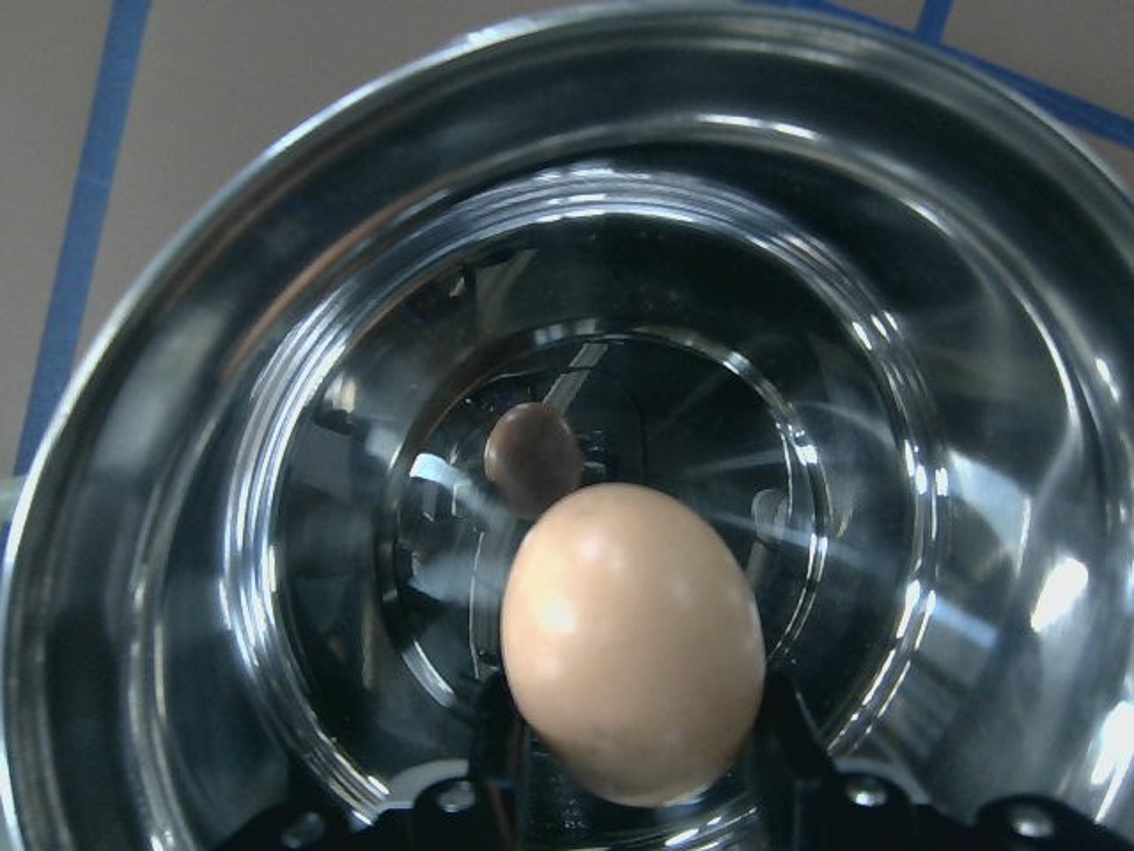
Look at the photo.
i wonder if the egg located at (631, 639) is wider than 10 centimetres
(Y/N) N
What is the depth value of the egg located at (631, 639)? approx. 13.4 centimetres
